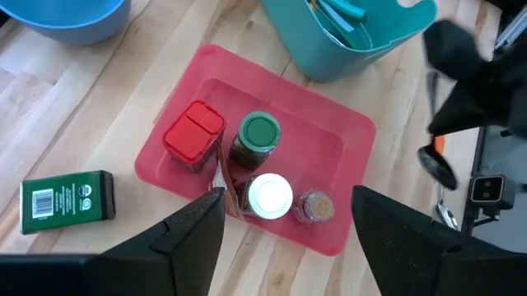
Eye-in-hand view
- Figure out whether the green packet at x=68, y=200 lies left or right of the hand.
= left
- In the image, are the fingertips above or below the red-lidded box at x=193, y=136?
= below
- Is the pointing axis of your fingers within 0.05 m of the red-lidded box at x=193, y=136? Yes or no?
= no
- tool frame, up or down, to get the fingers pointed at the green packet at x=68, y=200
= down
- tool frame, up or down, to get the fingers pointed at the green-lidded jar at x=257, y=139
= down
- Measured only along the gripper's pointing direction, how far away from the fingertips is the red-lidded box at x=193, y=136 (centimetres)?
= 17.5
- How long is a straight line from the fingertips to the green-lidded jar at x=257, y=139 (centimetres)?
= 16.5
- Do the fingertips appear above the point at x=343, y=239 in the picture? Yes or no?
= yes
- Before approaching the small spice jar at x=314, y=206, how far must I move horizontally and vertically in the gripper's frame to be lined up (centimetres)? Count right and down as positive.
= 4.7, 11.7
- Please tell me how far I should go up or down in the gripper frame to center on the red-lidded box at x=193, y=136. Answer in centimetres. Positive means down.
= 2.7
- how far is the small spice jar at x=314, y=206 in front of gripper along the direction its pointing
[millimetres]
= 181
